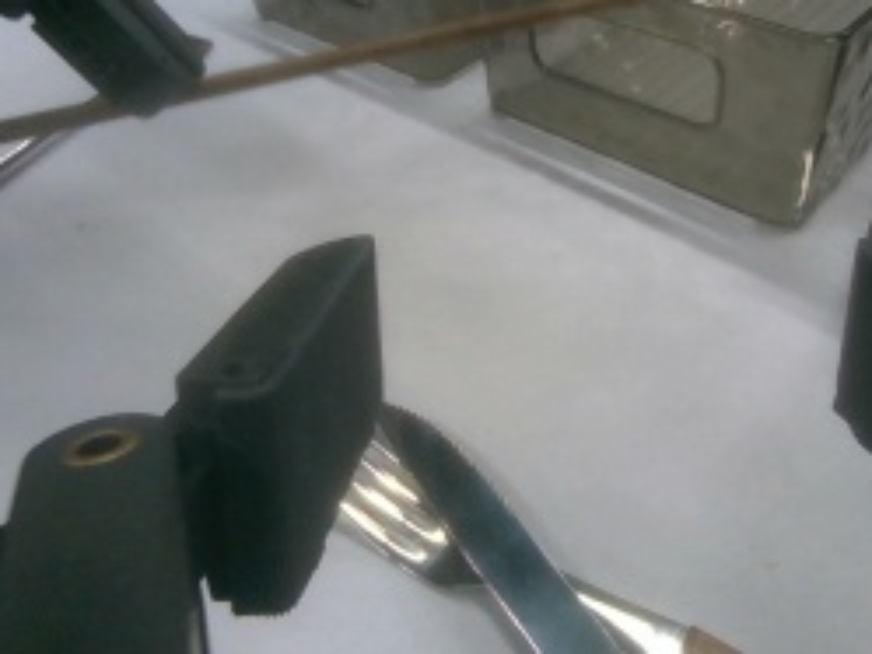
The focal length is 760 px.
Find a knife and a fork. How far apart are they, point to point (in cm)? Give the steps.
Knife: at (534, 592), depth ≈ 16.8 cm
Fork: at (390, 515), depth ≈ 19.5 cm
Offset in the image plane ≈ 3.8 cm
Depth offset = 19.5 − 16.8 = 2.7 cm
Distance = √(offset in the image plane² + depth offset²) = √(3.8² + 2.7²) = 4.7 cm
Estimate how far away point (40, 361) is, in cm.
24.3
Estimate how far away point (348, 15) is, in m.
0.372
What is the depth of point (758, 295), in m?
0.250
